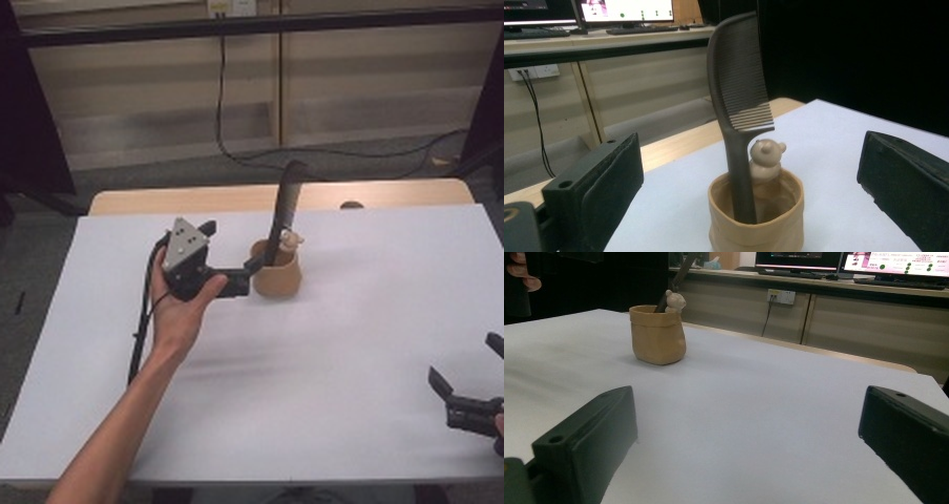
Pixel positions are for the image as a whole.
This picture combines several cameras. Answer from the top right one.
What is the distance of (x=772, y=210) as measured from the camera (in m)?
0.218

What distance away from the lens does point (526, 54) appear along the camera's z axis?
712 mm

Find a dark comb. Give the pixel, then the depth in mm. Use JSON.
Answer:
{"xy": [738, 99], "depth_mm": 193}

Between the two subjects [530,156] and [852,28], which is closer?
[852,28]

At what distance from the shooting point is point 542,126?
3.581 feet

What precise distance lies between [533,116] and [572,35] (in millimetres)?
459

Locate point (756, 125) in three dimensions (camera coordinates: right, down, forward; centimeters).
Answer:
(2.5, 0.0, 18.9)

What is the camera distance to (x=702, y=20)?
74.25 inches

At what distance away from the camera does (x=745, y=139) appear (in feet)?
0.611

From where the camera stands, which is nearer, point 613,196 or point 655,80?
point 613,196

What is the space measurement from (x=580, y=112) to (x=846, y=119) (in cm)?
125.0

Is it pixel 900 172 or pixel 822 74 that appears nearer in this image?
pixel 900 172

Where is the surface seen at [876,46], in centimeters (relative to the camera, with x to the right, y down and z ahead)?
(45.5, -23.8, 68.1)

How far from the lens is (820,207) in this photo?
25.8 cm

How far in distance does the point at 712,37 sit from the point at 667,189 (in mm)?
187

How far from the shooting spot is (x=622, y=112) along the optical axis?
4.434 feet

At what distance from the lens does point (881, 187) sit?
3.07 inches

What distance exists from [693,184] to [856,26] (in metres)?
0.733
